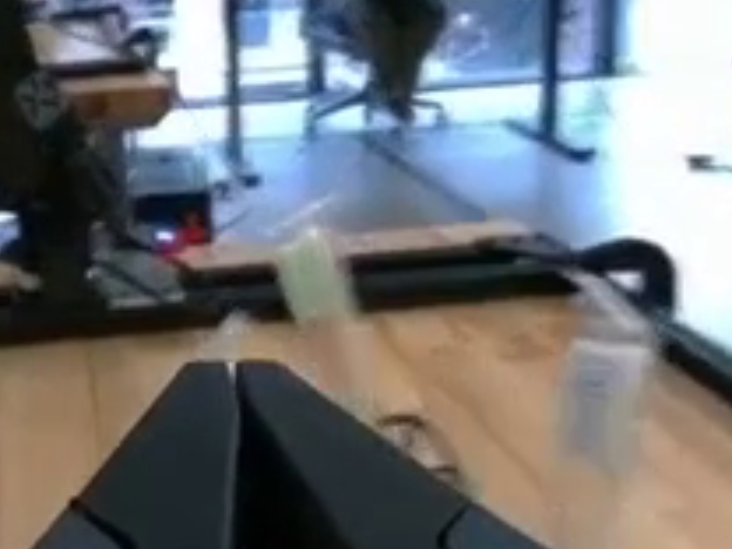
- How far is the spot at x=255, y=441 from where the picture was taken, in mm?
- 90 mm
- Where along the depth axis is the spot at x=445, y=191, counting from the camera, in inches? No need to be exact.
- 154 in
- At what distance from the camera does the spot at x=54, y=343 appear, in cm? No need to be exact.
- 76 cm
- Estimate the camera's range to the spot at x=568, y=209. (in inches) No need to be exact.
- 147 in
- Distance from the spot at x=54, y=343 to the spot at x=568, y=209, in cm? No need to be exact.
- 311 cm
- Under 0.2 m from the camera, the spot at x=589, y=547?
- No
